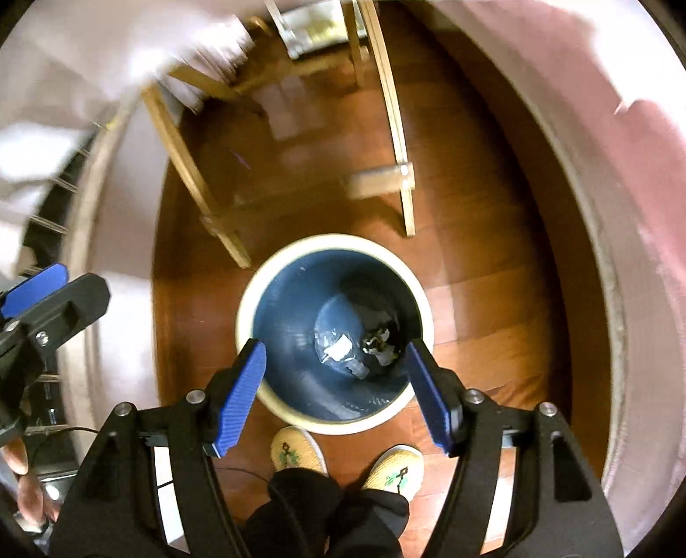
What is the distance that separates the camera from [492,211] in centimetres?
53.9

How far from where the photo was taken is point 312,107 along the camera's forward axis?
722 millimetres

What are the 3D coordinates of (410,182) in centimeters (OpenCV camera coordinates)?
(11.9, -16.8, 44.0)

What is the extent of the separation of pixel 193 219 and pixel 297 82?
601 millimetres

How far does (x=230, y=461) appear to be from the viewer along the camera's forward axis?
563mm

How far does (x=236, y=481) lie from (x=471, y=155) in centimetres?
107.3

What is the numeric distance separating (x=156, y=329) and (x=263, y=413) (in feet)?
1.162

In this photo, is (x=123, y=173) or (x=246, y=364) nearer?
(x=246, y=364)

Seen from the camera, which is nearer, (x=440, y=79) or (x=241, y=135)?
(x=440, y=79)

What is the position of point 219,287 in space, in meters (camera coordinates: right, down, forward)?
(-0.324, 0.024, 0.654)

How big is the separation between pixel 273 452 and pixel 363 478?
20.4cm

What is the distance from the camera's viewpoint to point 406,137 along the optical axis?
0.623 meters

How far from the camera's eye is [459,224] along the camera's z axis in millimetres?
552

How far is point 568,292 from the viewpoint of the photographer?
0.338 m

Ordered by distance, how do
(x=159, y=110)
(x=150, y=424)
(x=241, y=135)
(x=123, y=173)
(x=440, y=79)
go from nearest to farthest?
(x=150, y=424) < (x=159, y=110) < (x=123, y=173) < (x=440, y=79) < (x=241, y=135)

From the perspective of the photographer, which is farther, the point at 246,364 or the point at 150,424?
the point at 246,364

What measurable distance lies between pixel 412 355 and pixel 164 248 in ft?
2.573

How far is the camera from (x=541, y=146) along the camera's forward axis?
306 millimetres

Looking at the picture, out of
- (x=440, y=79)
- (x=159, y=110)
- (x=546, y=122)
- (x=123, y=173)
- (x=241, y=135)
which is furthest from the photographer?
(x=241, y=135)

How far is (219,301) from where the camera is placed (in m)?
0.645

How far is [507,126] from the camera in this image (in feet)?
1.321

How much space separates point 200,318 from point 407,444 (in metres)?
0.596

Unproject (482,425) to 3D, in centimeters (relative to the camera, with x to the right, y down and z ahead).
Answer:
(4.2, 4.4, 6.4)
